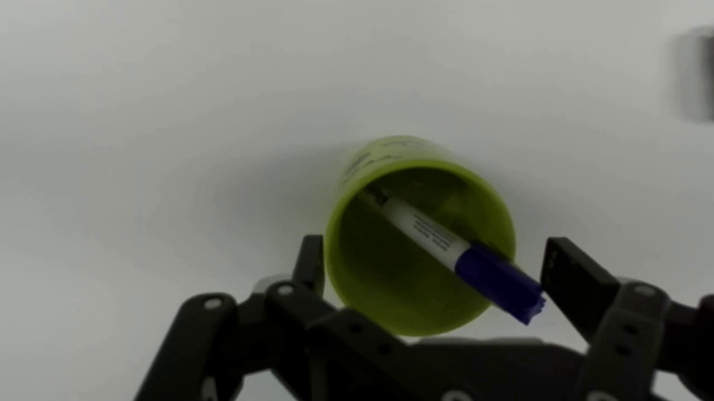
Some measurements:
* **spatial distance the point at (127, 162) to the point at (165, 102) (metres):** 0.05
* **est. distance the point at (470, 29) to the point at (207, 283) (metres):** 0.24
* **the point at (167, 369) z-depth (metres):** 0.08
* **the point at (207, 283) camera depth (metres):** 0.29
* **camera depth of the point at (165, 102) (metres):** 0.26
